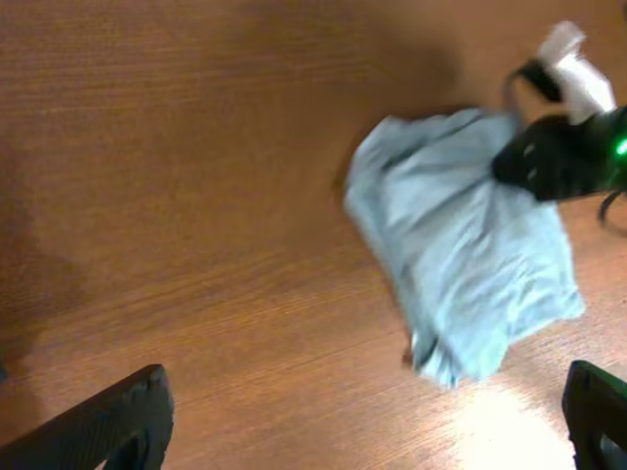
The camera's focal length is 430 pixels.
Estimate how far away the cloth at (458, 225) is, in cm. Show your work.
Physical size ≈ 22.7 cm
Edges: (415, 122), (509, 344)
Size in the image = √((509 − 415)² + (344 − 122)²) = 241 px
Distance from the camera = focal length × physical size ÷ size in the image = 430 × 22.7 ÷ 241 = 40.5 cm
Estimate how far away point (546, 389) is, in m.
0.42
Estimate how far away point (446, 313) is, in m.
0.38
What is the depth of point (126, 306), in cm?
31.0
